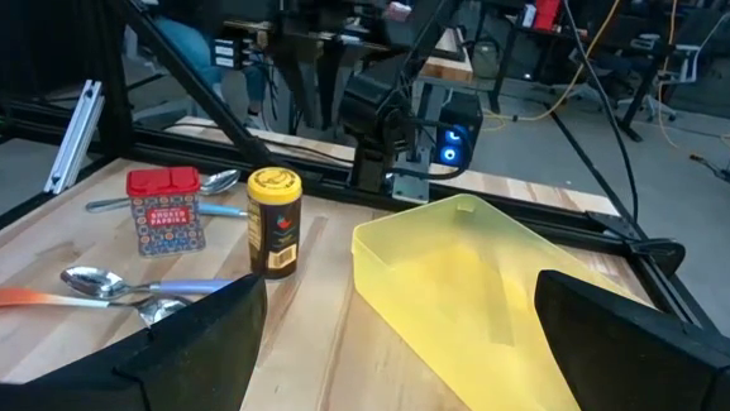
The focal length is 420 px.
Someone sharing the camera's viewpoint is told to glance toward the lid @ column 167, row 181. With 12 o'clock straight ahead, should they glance nearer 9 o'clock or 3 o'clock? Answer: 9 o'clock
When laying out callouts, which side of the yellow-lidded jar, right or left, is nearer the gripper? Answer: right
Is the horizontal gap from the lid to the left edge bigger than half the image width? Answer: no
